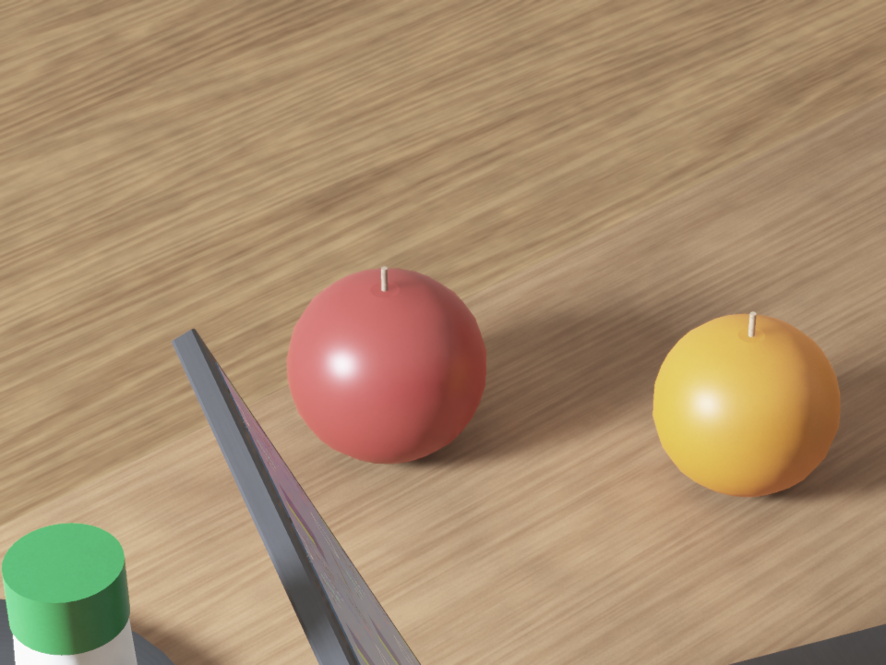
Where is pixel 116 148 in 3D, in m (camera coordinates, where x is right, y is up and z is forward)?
(-0.365, 0.206, 2.808)

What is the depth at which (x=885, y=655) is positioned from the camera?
905 millimetres

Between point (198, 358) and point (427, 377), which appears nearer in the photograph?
point (198, 358)

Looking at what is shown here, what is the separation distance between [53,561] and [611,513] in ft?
1.339

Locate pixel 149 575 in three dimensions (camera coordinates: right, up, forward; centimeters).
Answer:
(-11.3, -9.3, 96.3)

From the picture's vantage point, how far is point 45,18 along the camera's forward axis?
3059 mm

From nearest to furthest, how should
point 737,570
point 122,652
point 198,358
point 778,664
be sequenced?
point 122,652 → point 198,358 → point 778,664 → point 737,570

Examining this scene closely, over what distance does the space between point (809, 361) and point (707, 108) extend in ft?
6.309

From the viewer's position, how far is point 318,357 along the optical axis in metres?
0.980

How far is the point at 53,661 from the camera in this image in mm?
615

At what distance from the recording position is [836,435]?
1.029 metres

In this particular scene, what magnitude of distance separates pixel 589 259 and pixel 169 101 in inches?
71.31

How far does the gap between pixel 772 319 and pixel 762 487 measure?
0.067 meters

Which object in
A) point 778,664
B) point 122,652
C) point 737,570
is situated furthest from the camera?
point 737,570

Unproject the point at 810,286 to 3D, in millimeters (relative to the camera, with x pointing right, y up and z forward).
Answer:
(163, 20, 1117)

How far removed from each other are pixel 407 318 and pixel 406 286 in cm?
1.9

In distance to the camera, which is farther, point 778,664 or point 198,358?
point 778,664

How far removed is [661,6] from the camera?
3.065 meters

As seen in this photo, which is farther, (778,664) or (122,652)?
(778,664)

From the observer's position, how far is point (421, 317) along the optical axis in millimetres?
979

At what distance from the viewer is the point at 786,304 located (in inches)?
43.55

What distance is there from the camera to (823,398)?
0.966 m

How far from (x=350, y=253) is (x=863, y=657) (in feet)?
5.759
